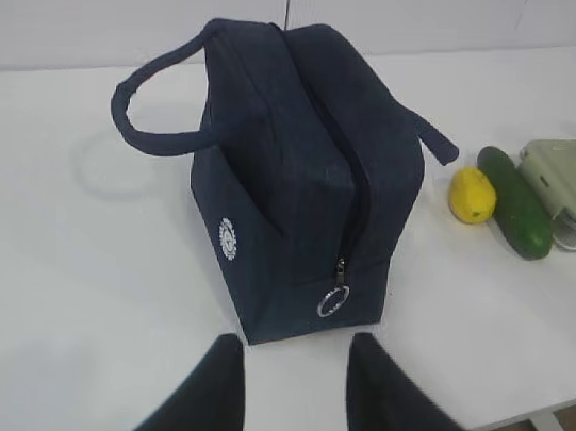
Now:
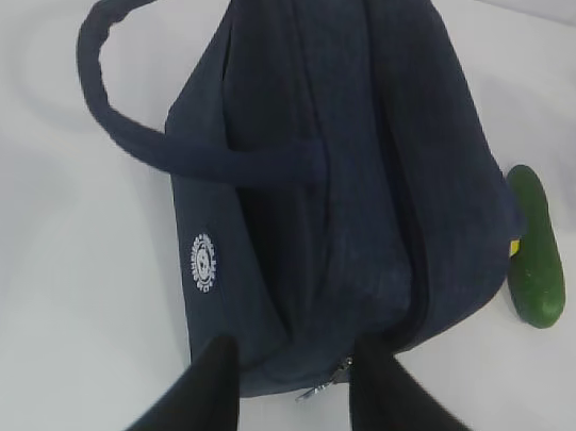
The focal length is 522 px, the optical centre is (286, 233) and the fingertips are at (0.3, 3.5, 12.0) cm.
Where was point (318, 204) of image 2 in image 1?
[268, 129]
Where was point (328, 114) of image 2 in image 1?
[264, 84]
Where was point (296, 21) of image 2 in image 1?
[235, 47]
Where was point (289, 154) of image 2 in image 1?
[242, 106]
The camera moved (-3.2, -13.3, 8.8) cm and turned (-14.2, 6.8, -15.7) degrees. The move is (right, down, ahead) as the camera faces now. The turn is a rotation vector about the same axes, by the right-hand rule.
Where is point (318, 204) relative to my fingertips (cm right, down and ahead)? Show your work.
Same point in image 1: (268, 129)
Lens distortion: small
Corrected for the turn = (268, 129) rotated by (14.2, -6.8, 15.7) degrees = (252, -26)
Shift in y = -26 - 204 = -230 px
Pixels from centre = -26 - 233 = -259 px
Depth = (focal length * move down - pixels from centre * move ahead) / shift = (522 * (-13.3) - (-259) * 8.8) / (-230) = (-6942.6 - (-2279.2)) / (-230) = -4663.4 / (-230) = 20.3 cm
Right of the camera = (x - centre x) * depth / focal length = (318 - 286) * 20.3 / 522 = 1.2 cm
Down from the camera = (y - centre y) * depth / focal length = (204 - 233) * 20.3 / 522 = -1.1 cm
From the fingertips = (right, down, depth) - fingertips = (1.2, -1.1, 20.3) - (0.3, 3.5, 12.0) = (0.9, -4.6, 8.3) cm
Between the fingers? no
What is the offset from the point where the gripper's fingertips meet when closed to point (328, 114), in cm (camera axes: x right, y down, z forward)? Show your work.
Same point in image 1: (264, 84)
Lens distortion: small
Corrected for the turn = (264, 84) rotated by (14.2, -6.8, 15.7) degrees = (261, -80)
Shift in y = -80 - 114 = -194 px
Pixels from centre = -80 - 233 = -313 px
Depth = (focal length * move down - pixels from centre * move ahead) / shift = (522 * (-13.3) - (-313) * 8.8) / (-194) = (-6942.6 - (-2754.4)) / (-194) = -4188.2 / (-194) = 21.6 cm
Right of the camera = (x - centre x) * depth / focal length = (328 - 286) * 21.6 / 522 = 1.7 cm
Down from the camera = (y - centre y) * depth / focal length = (114 - 233) * 21.6 / 522 = -4.9 cm
From the fingertips = (right, down, depth) - fingertips = (1.7, -4.9, 21.6) - (0.3, 3.5, 12.0) = (1.4, -8.4, 9.6) cm
Between the fingers? no
